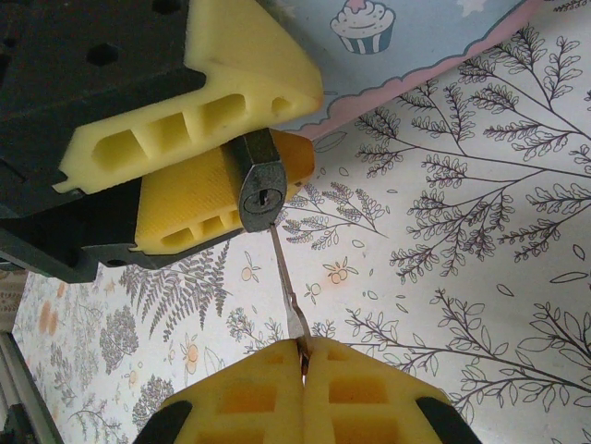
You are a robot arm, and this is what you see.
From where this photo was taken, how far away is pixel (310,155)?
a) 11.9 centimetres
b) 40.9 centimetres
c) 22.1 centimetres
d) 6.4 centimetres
a
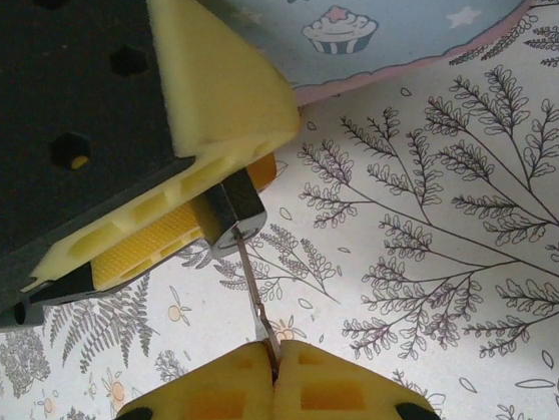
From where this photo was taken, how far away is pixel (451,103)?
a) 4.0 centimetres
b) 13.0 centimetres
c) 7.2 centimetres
b
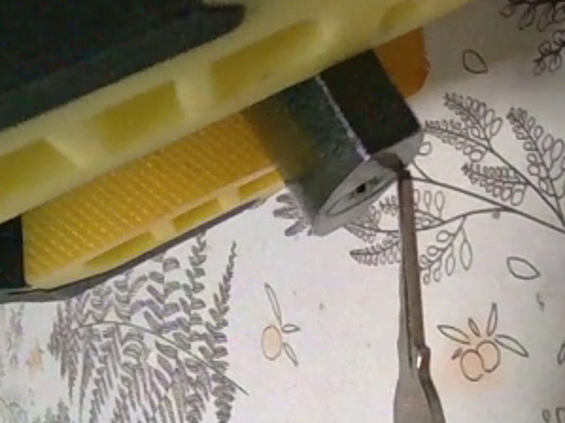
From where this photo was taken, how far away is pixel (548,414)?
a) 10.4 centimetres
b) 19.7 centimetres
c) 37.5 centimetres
a
